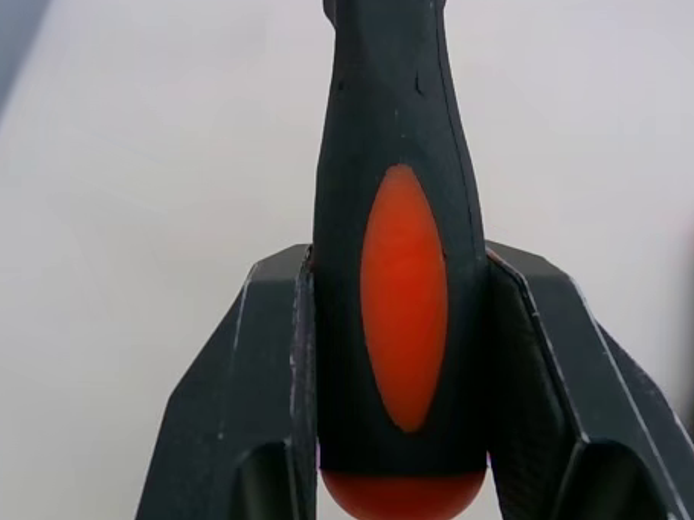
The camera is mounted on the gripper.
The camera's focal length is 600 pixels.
> the spot at pixel (539, 383) further than 3 cm from cam
Yes
> What's the distance to the spot at pixel (459, 337) from the camera position? (in cm)
7.4 cm
> The spot at pixel (365, 514) — depth? (in cm)
7.5 cm
> Can you tell how far the spot at pixel (363, 8) is from the camera? (in cm)
8.9 cm
